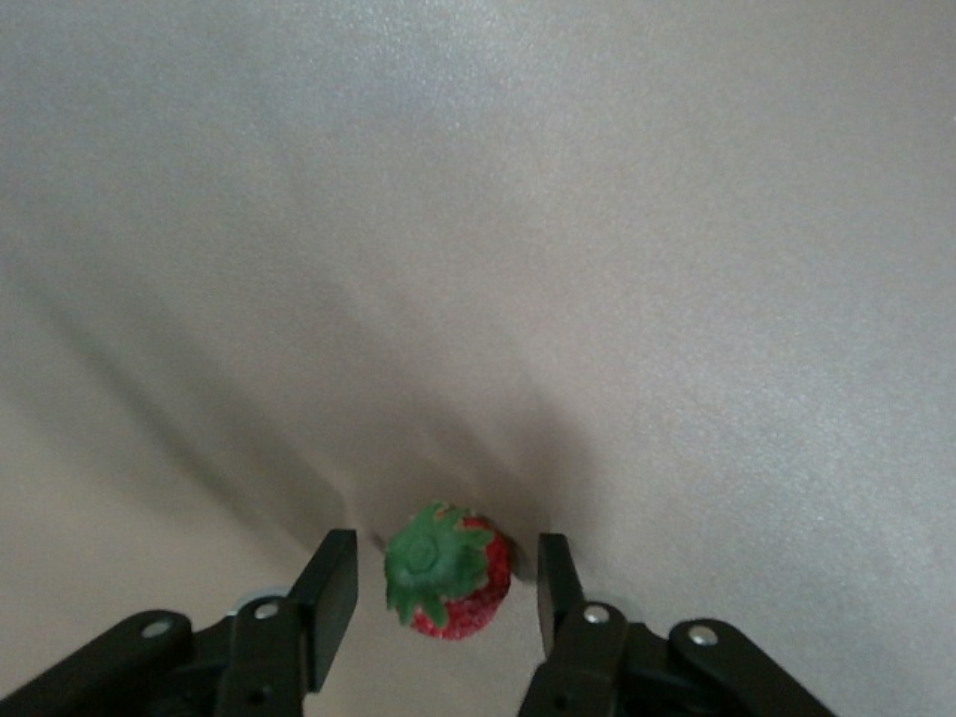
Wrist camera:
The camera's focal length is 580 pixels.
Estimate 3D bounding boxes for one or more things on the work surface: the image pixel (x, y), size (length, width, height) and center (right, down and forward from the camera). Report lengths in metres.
1. red strawberry: [448, 569]; [0.030, 0.025, 0.026]; [-0.007, 0.050, 0.144] m

